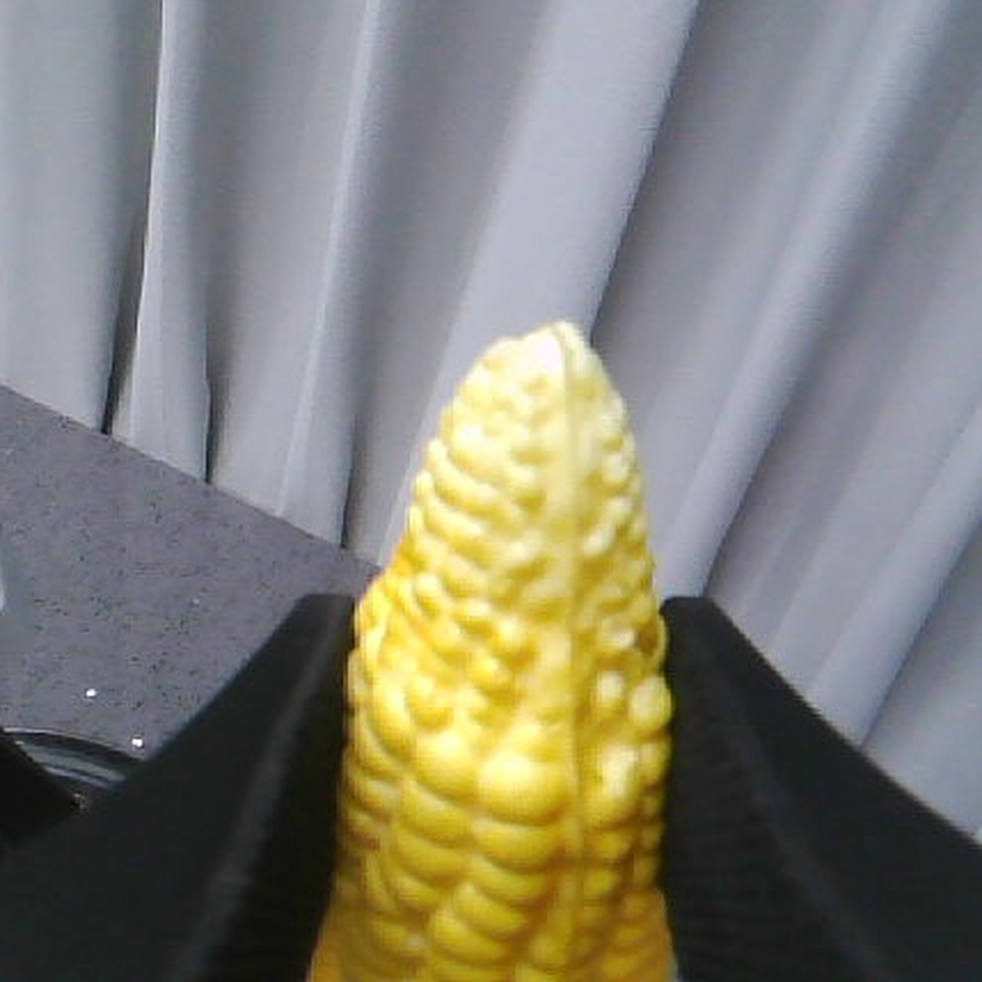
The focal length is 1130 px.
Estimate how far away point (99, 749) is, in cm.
51.0
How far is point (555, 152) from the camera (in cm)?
61.6
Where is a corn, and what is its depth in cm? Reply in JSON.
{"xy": [507, 694], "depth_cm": 9.9}
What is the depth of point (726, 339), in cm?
65.5
